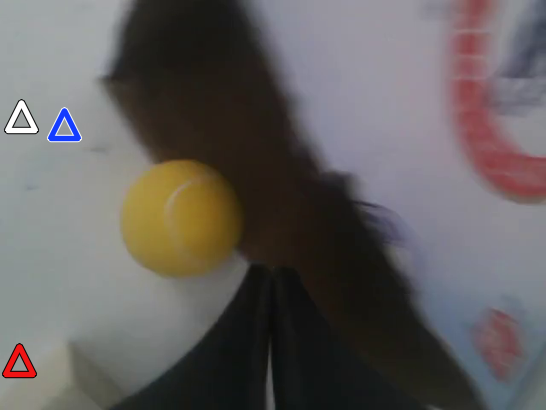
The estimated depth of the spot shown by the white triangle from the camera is 193 mm.
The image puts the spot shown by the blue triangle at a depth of 201 mm.
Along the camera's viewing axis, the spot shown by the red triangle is 195 mm out.
